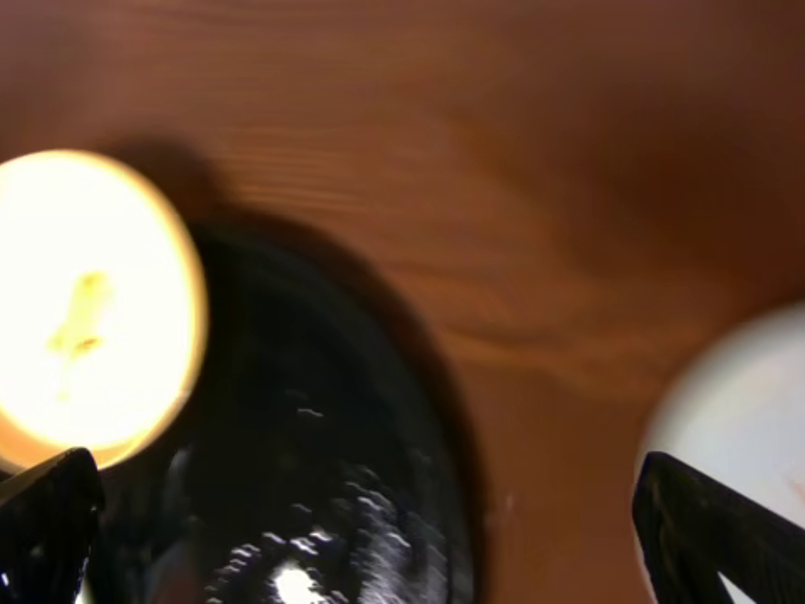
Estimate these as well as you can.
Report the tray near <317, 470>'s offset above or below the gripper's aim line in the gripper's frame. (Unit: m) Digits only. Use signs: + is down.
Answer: 0.128
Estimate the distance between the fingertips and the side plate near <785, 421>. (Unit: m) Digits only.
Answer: 0.226
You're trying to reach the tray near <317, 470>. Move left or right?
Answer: left
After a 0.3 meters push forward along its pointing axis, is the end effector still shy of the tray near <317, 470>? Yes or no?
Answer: No
